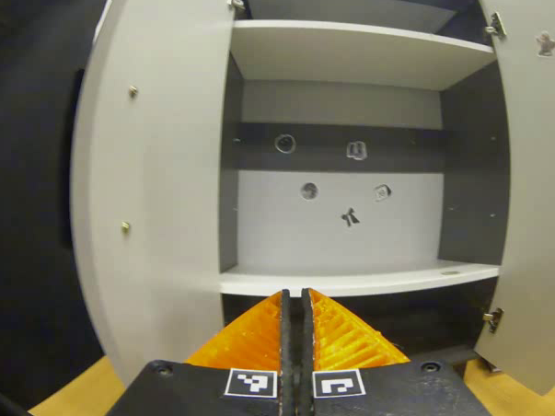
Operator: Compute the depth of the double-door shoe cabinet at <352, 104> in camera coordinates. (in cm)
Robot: 61.9 cm or so.
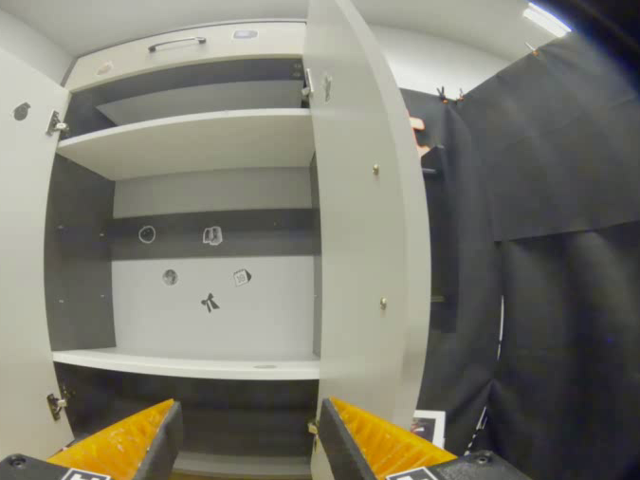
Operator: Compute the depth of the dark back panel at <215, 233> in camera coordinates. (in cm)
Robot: 68.5 cm or so.
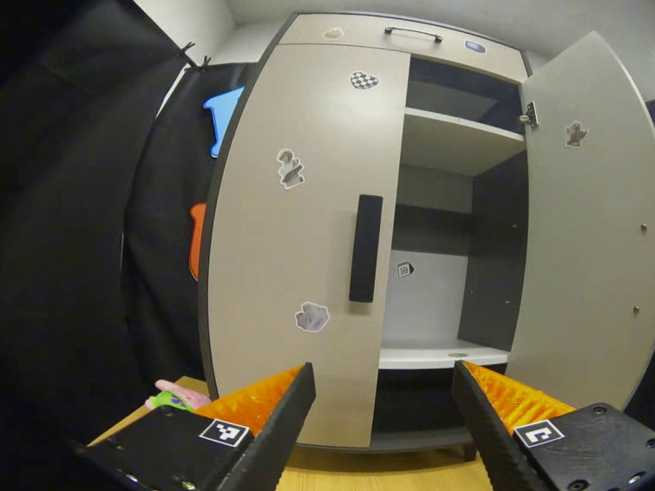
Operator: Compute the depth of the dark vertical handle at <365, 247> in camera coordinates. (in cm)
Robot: 31.4 cm or so.
